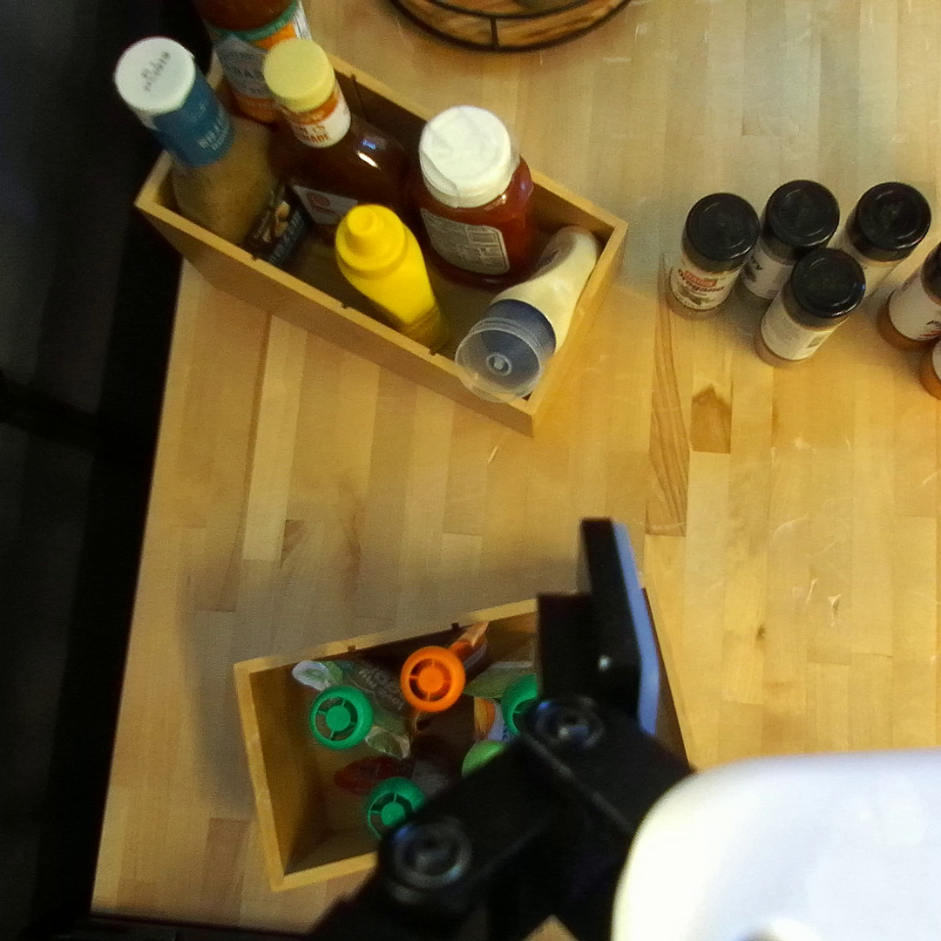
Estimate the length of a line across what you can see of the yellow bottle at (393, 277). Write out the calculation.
Physical size ≈ 3.9 cm
Edges: (369, 298), (421, 255)
Size in the image = √((421 − 369)² + (298 − 255)²) = 67 px
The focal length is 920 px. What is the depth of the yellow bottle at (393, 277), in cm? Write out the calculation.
Depth = focal length × physical size ÷ size in the image = 920 × 3.9 ÷ 67 = 53.6 cm
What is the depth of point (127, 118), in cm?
88.6
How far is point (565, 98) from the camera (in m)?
0.690
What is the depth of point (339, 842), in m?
0.555
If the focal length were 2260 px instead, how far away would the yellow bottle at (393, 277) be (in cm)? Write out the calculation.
Depth = focal length × physical size ÷ size in the image = 2260 × 3.9 ÷ 67 = 131.6 cm
